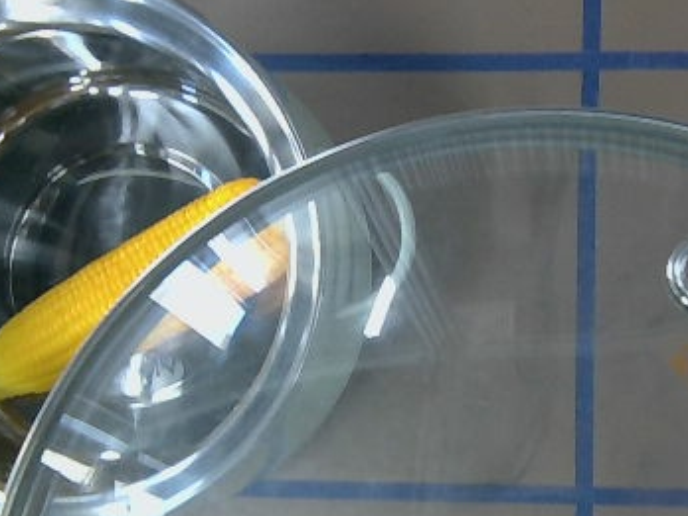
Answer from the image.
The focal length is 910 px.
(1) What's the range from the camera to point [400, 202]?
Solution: 21.8cm
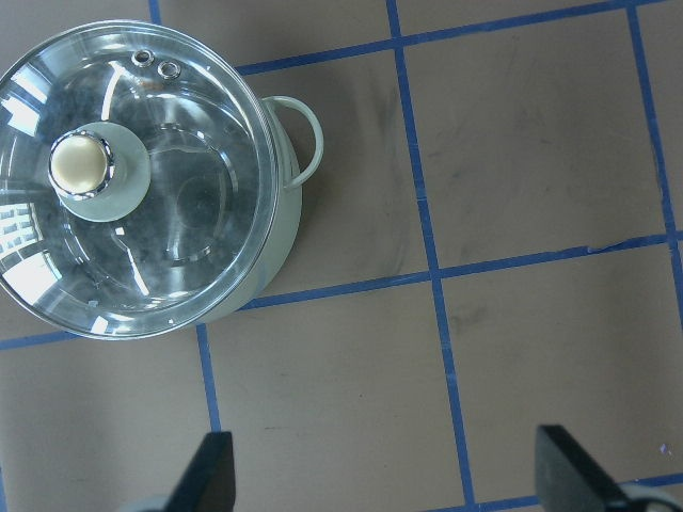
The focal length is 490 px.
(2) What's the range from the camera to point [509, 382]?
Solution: 49.1cm
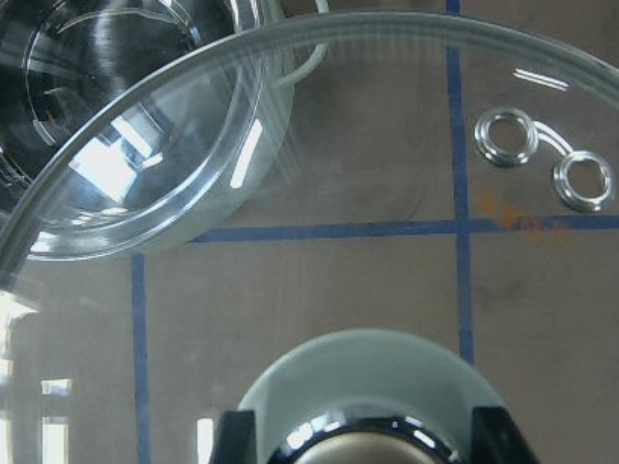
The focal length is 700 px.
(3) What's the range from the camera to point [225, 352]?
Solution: 48.1cm
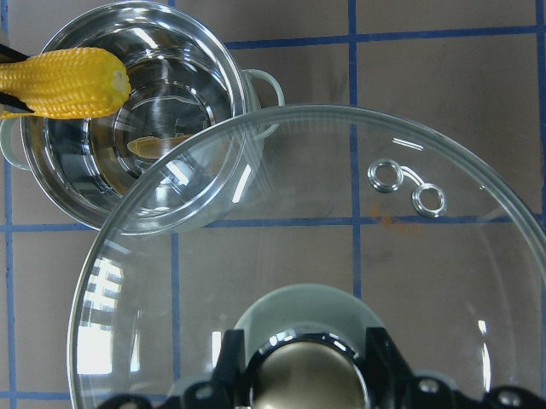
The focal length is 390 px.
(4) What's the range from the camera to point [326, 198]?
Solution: 49.6cm
